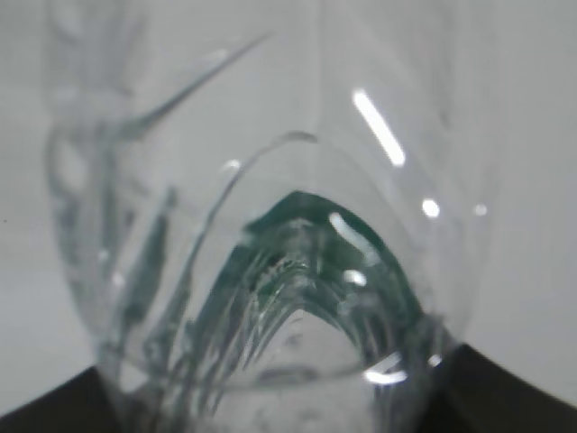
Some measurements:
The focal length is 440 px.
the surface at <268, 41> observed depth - 32.2 centimeters
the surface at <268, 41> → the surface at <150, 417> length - 29.3 centimeters
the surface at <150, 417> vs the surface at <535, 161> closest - The surface at <150, 417>
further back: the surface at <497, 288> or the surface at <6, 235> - The surface at <497, 288>
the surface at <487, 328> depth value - 38.6 centimeters
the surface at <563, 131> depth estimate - 37.7 centimeters
